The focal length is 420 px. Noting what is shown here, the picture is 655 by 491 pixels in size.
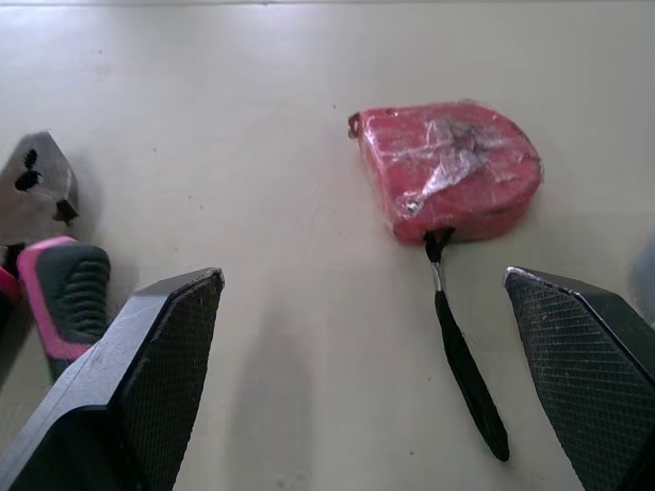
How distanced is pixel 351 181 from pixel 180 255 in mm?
66

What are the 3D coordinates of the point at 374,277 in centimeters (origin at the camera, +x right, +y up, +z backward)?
(1.5, -1.0, -13.4)

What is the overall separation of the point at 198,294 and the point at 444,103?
0.418ft

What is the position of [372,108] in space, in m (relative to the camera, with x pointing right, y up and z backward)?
(0.019, 0.058, -0.176)

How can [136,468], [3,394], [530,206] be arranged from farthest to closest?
[530,206] → [3,394] → [136,468]

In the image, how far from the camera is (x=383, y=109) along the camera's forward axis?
0.167m

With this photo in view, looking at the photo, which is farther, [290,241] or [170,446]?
[290,241]

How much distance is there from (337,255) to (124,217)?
0.248ft

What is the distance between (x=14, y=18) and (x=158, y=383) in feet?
0.903

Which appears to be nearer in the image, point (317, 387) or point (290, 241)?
point (317, 387)

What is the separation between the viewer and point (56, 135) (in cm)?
17.2

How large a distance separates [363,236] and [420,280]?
0.024 meters

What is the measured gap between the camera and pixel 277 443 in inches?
4.16

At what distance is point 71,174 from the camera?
0.501 feet

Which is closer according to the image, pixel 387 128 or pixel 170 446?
pixel 170 446

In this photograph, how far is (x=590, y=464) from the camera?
69 millimetres

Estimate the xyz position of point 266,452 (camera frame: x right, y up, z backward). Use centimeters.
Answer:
(-1.5, -5.2, -10.4)

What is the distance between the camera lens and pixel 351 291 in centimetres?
13.1

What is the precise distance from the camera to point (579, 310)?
0.074 metres

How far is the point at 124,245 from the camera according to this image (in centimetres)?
13.9

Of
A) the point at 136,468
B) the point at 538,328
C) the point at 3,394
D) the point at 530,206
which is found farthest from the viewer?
the point at 530,206

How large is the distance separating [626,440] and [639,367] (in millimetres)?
11

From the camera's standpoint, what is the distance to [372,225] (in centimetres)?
14.6
